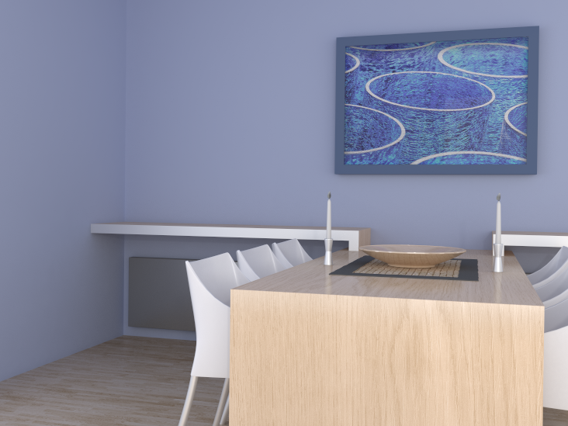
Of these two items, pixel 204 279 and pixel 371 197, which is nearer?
pixel 204 279

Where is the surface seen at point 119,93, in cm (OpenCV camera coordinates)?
(-119, -87, 497)

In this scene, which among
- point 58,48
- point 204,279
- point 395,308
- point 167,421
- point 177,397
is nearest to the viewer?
point 395,308

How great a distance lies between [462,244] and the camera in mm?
4414

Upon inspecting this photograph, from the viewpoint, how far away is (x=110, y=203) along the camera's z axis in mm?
4873

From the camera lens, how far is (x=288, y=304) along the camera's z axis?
90.6 inches

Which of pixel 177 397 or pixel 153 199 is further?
pixel 153 199

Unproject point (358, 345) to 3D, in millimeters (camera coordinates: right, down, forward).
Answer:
(242, 429, 2239)

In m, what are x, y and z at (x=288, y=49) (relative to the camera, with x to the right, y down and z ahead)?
(0.03, -1.12, 4.70)

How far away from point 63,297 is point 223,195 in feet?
4.21

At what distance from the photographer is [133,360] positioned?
431cm

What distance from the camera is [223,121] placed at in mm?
4841

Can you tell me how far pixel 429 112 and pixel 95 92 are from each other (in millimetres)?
2231

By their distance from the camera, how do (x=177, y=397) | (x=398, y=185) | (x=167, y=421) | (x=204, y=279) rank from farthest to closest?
(x=398, y=185) > (x=177, y=397) > (x=167, y=421) > (x=204, y=279)

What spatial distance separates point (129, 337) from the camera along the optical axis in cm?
499

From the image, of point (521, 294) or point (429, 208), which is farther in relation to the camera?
point (429, 208)

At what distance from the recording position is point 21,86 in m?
3.89

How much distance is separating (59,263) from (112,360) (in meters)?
0.69

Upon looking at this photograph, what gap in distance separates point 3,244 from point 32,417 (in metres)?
1.05

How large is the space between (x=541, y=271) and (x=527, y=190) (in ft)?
2.35

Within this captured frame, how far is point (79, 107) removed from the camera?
447 centimetres

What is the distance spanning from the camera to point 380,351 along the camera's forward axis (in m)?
2.22

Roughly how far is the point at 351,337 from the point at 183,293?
2.78 metres
